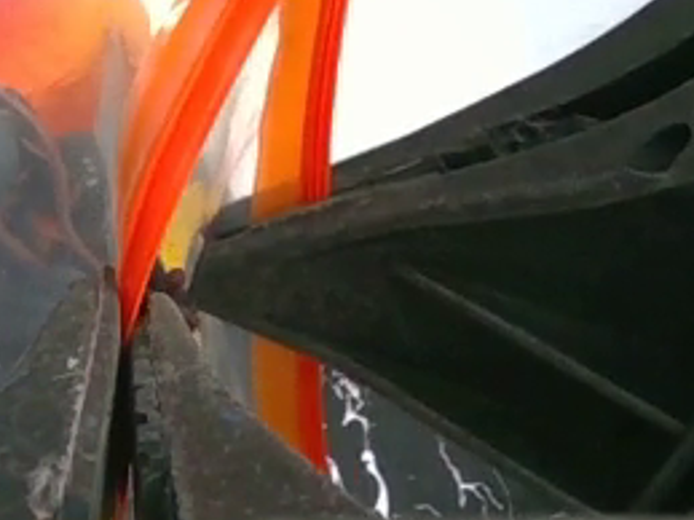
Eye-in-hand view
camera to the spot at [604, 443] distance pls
0.187 meters.
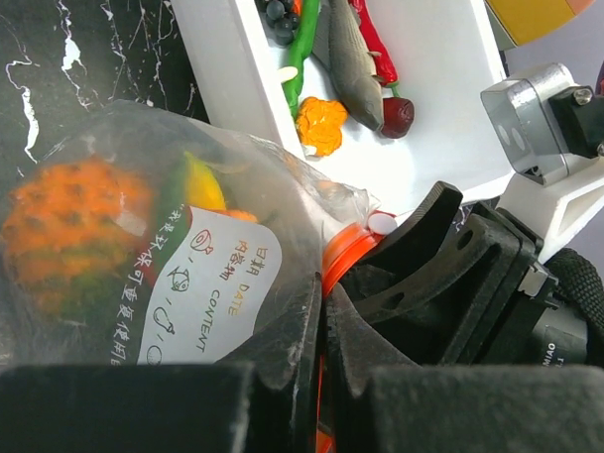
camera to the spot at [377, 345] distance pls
0.087 meters.
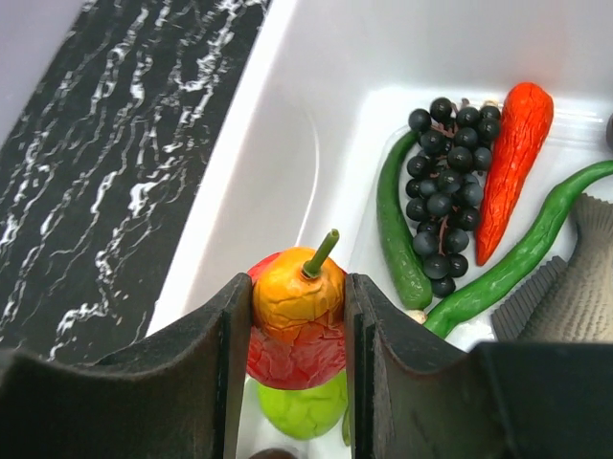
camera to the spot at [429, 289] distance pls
0.297 meters.
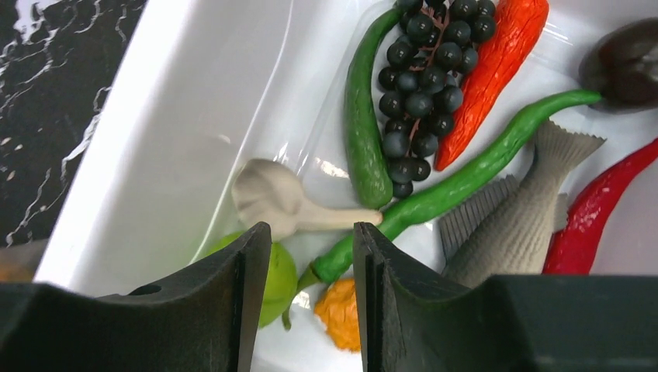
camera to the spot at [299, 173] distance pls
0.261 meters.
